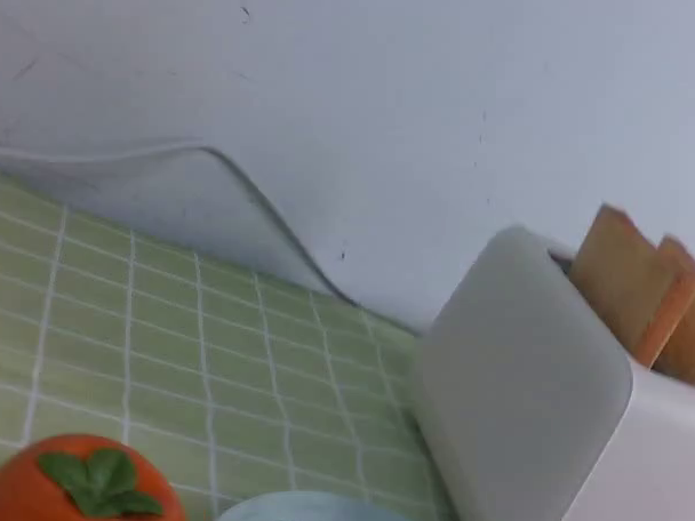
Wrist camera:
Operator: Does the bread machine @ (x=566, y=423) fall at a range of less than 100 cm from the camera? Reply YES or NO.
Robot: YES.
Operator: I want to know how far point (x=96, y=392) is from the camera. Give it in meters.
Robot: 0.591 m.
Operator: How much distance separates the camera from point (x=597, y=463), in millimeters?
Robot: 532 mm.
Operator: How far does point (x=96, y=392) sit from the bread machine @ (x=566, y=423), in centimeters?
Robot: 25.7 cm.
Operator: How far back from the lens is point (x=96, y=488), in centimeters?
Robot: 42.9 cm.
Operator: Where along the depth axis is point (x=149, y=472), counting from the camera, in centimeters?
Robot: 45.8 cm.
